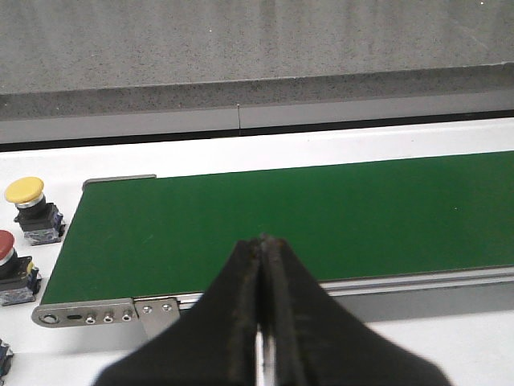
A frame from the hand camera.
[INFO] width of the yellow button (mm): 37
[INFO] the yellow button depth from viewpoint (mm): 416
